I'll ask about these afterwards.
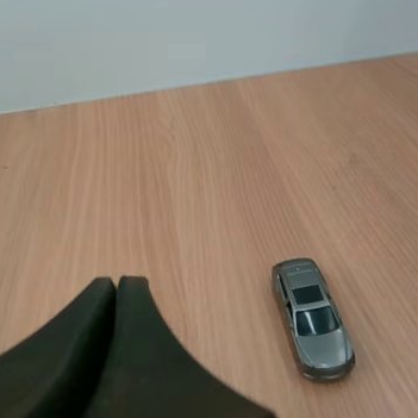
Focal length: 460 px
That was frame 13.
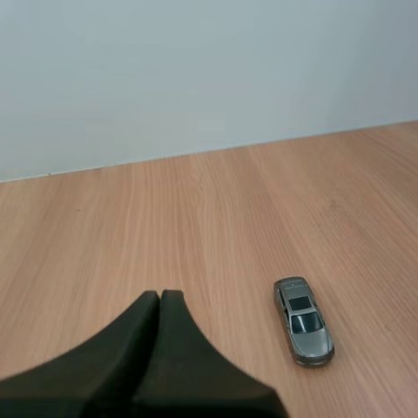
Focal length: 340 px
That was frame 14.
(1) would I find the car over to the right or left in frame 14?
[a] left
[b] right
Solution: [b] right
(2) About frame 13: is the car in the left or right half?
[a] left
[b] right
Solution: [b] right
